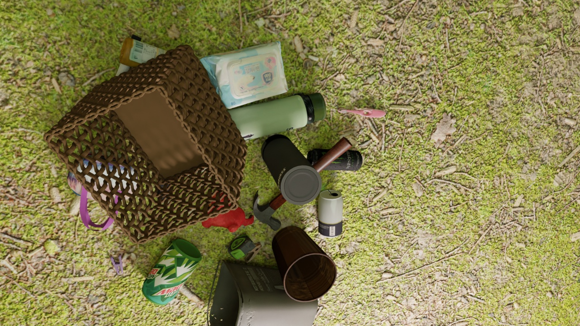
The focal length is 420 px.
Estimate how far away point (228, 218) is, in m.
0.950
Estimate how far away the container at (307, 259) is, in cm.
104.1
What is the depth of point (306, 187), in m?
0.992
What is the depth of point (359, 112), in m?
1.034
